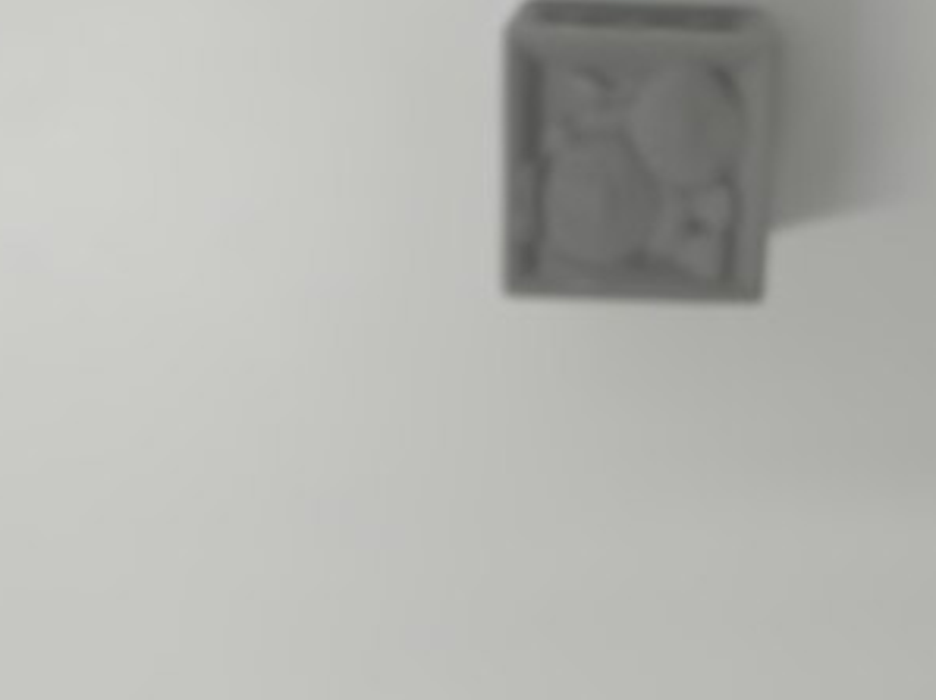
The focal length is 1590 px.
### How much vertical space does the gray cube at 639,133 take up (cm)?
It's 5.3cm tall.

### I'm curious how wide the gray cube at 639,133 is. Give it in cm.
5.1cm

